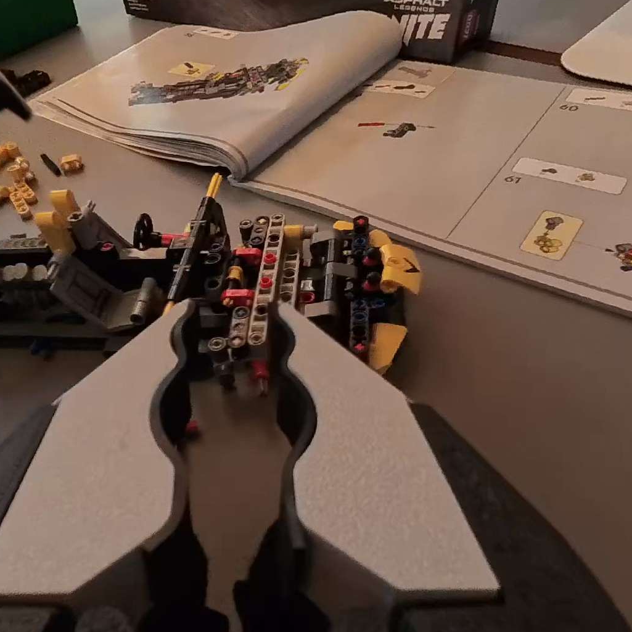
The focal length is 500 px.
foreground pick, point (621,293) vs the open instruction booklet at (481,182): Point (621,293).
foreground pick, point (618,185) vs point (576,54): Point (618,185).
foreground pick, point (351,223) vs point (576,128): Point (351,223).
